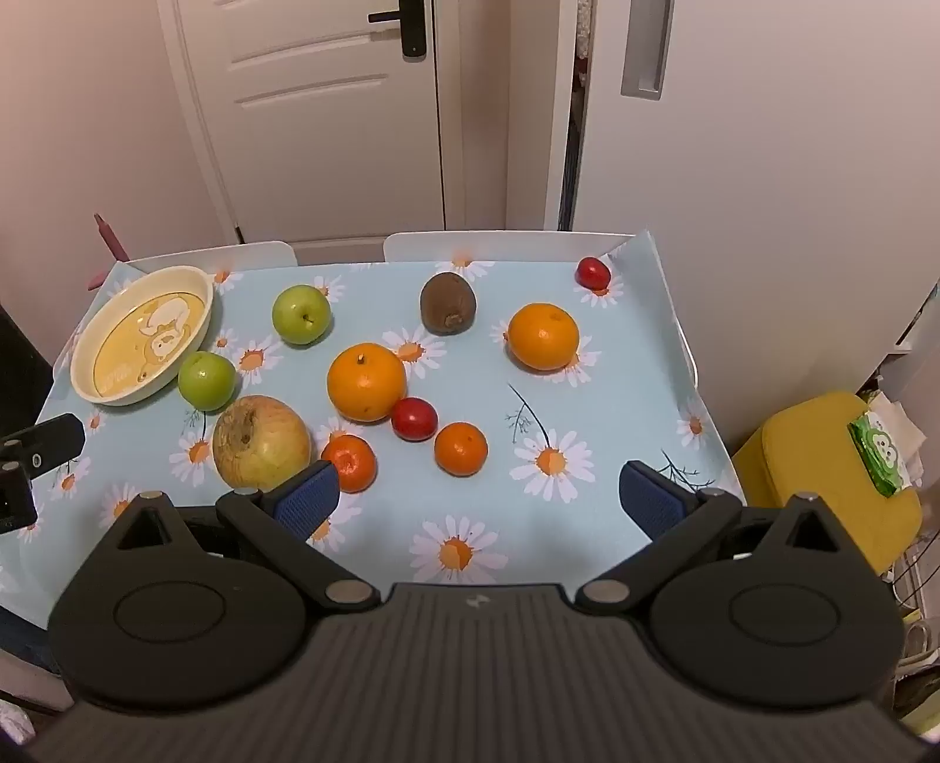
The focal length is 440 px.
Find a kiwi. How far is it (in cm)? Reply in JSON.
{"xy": [448, 303], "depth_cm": 37.4}
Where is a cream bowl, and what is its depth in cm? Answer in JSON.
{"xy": [154, 329], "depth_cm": 39.5}
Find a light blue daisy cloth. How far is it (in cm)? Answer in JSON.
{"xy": [540, 515], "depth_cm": 28.4}
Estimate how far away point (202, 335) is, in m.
0.368
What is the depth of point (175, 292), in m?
0.428
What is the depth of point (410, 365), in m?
0.370
